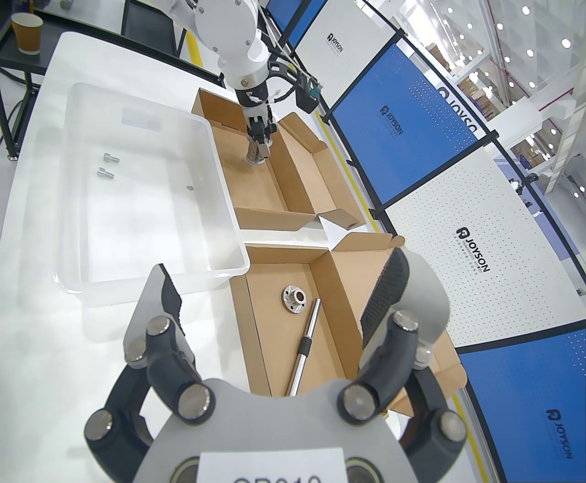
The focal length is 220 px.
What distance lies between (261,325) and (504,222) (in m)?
2.040

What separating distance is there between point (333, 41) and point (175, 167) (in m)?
2.892

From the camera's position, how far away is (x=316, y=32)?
2.477 metres

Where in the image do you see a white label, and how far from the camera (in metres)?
[275, 466], 0.046 metres

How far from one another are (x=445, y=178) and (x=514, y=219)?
1.979 feet

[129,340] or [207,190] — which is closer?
[129,340]

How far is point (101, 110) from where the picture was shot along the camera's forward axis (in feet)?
1.098

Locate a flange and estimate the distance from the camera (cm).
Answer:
(294, 299), 41.1 cm

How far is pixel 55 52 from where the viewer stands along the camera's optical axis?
1.293 ft

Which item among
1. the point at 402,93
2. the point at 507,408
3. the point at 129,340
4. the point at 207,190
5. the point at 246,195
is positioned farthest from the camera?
the point at 402,93

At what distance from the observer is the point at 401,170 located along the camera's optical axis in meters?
2.149

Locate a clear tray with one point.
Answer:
(225, 270)

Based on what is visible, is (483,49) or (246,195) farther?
(483,49)

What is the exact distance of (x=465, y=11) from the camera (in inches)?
107.78

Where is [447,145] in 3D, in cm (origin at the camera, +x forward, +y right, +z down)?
(185.2, 140.4, -80.2)

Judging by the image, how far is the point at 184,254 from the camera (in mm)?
352

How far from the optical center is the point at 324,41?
2.421 meters

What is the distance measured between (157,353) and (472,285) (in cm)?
219.1

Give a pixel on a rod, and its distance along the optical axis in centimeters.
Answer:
(306, 341), 37.7 centimeters

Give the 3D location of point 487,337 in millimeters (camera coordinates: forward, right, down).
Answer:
(1539, 1488, 734)

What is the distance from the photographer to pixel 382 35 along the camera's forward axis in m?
1.935

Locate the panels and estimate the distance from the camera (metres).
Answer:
[439,220], 1.886 metres
